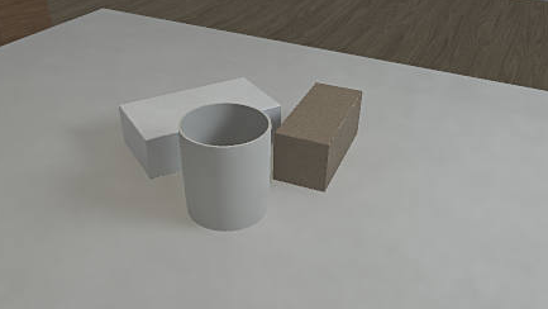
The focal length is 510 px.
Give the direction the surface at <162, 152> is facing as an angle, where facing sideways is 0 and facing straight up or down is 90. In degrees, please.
0

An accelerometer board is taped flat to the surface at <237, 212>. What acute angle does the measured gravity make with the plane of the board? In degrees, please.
2

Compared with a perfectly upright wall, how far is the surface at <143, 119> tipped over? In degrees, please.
90

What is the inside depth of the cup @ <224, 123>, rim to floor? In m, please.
0.081

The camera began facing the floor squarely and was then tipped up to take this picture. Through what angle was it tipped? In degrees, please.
58

